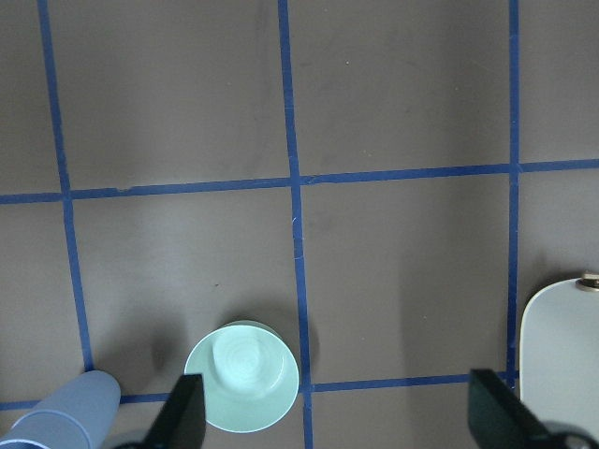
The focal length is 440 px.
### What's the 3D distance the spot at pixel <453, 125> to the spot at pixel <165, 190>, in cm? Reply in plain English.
Straight-line distance, the spot at pixel <453, 125> to the spot at pixel <165, 190>: 31.4 cm.

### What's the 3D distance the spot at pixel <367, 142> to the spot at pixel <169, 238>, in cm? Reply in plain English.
Straight-line distance, the spot at pixel <367, 142> to the spot at pixel <169, 238>: 23.7 cm.

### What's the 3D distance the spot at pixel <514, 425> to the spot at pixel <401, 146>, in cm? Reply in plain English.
Straight-line distance, the spot at pixel <514, 425> to the spot at pixel <401, 146>: 37.9 cm.

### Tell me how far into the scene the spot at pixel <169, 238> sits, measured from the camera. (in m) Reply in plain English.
The spot at pixel <169, 238> has a depth from the camera of 0.474 m.

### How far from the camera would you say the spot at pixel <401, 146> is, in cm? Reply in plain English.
The camera is separated from the spot at pixel <401, 146> by 46.4 cm.

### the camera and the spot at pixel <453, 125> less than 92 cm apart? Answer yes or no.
Yes

